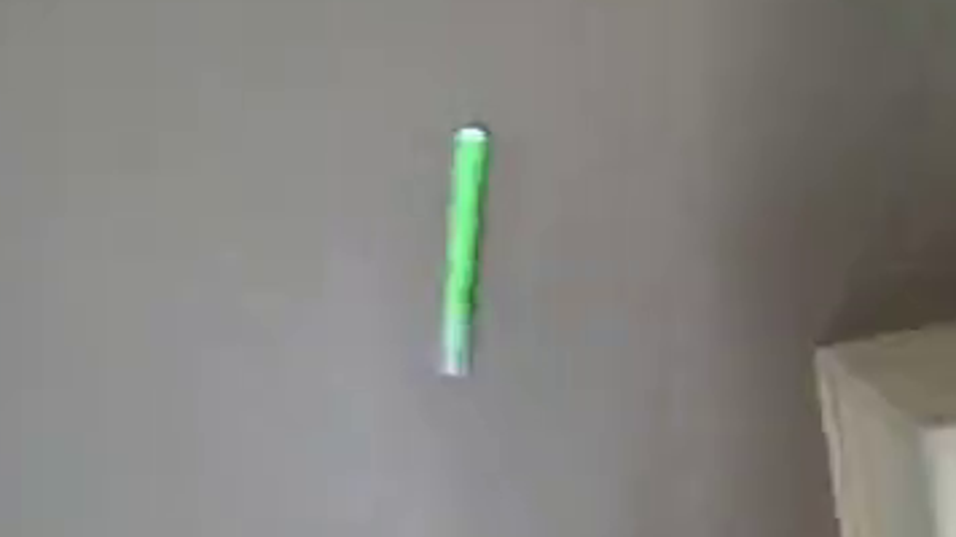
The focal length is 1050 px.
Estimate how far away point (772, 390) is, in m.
0.578
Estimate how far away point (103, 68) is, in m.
0.554
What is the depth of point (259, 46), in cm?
55.0
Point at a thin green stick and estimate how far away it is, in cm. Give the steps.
Position in the image: (468, 175)
Endpoints: (451, 375), (473, 126)
Apparent size = √((473 − 451)² + (375 − 126)²) = 250 px
Actual size ≈ 13.5 cm
Distance = focal length × actual size ÷ apparent size = 1050 × 13.5 ÷ 250 = 56.7 cm
